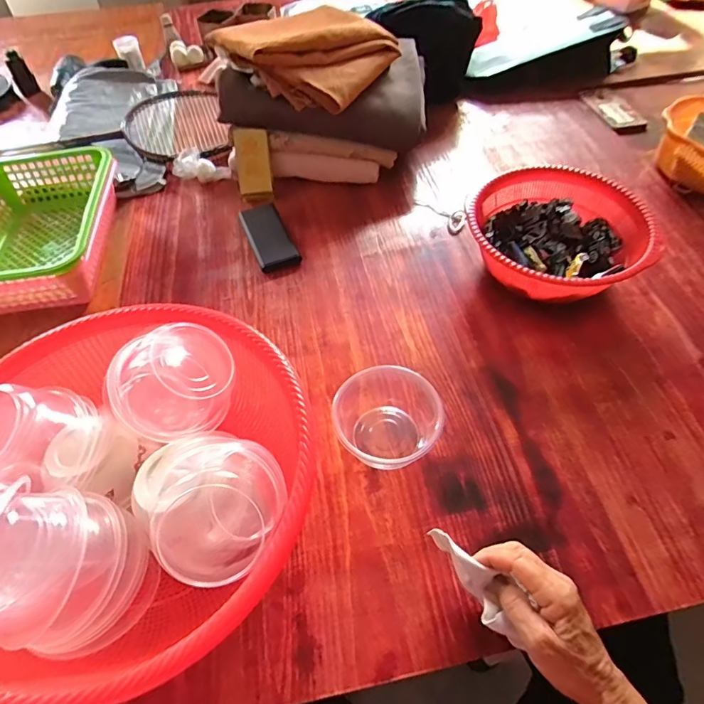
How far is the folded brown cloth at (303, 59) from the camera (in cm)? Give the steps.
Edges: (207, 34), (400, 54)
True size ≈ 32.1 cm
Size in the image = sqrt((400 - 207)^2 + (54 - 34)^2) = 194 px
Focal length ≈ 460 px
Depth = focal length * true size / size in the image = 460 * 32.1 / 194 = 76.1 cm
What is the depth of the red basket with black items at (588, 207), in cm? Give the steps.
Edges: (469, 229), (658, 229)
True size ≈ 26.6 cm
Size in the image = 658 - 469 = 189 px
Depth = focal length * true size / size in the image = 460 * 26.6 / 189 = 64.7 cm
